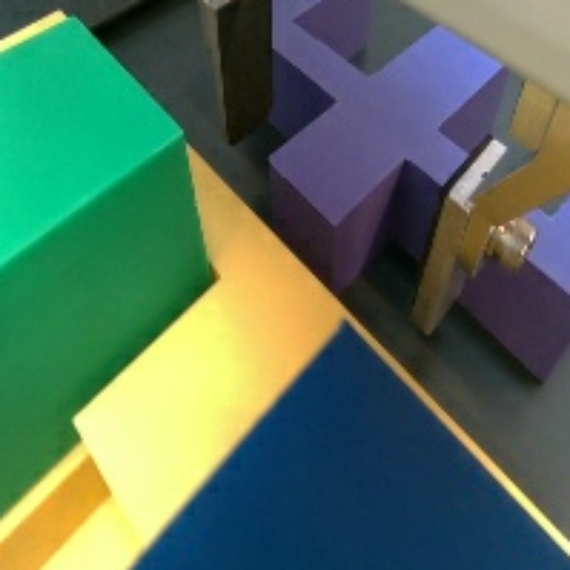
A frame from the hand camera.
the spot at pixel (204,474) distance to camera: 2.9in
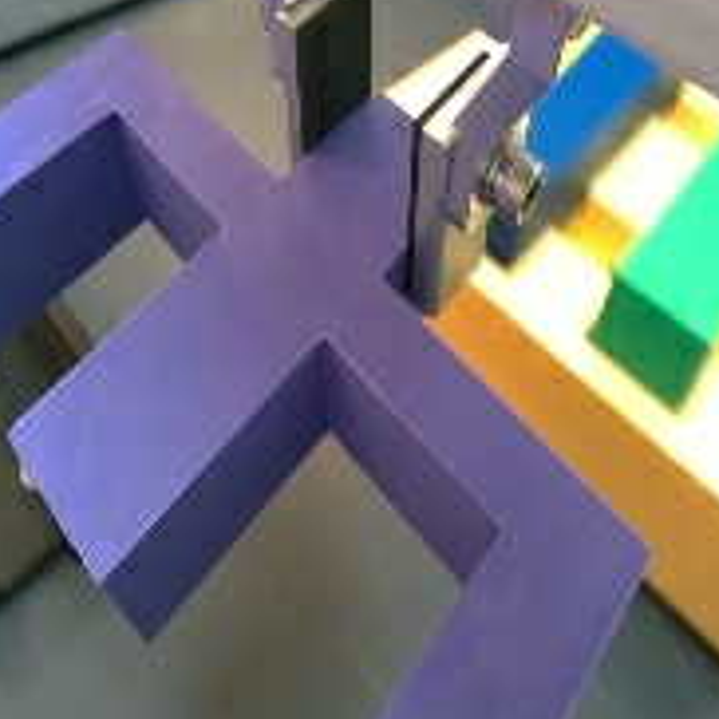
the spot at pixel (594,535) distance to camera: 4.4in
